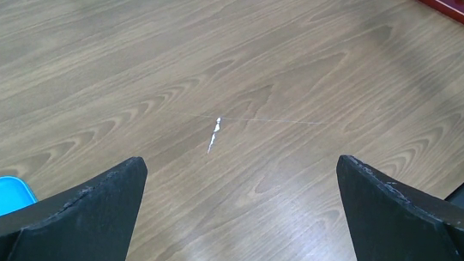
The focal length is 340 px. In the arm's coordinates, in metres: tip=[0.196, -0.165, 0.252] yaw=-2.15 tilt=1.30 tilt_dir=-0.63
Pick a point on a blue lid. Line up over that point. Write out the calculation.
Blue lid: pixel (7, 194)
Where the gripper would land: (204, 228)
Error right in the image ≈ -0.208 m
Error up in the image ≈ 0.029 m
Image right, in the arm's axes = (cos(yaw), sin(yaw)) = (cos(-2.15), sin(-2.15)) = (-0.547, -0.837)
Image up, in the arm's axes = (-sin(yaw), cos(yaw)) = (0.837, -0.547)
Move = error right × image right + error up × image up = -0.208 × (-0.547, -0.837) + 0.029 × (0.837, -0.547) = (0.138, 0.158) m
New position = tip + move = (0.196, -0.165) + (0.138, 0.158) = (0.334, -0.007) m
Length of the move = √(0.138² + 0.158²) = 0.210 m
Lined up before moving (within 0.02 m)? 0.210 ≥ 0.02, so no
